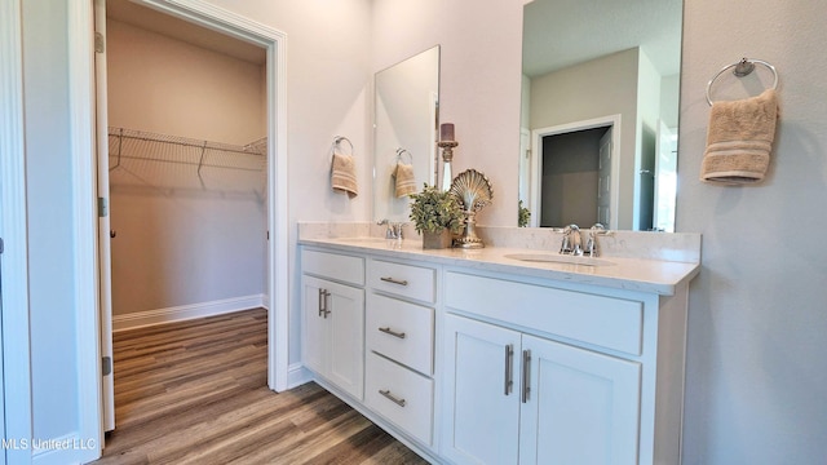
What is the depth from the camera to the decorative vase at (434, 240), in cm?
168.5
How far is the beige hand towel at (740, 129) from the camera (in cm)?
108.4
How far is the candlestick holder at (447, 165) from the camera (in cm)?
197.9
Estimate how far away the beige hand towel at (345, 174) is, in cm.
233.6
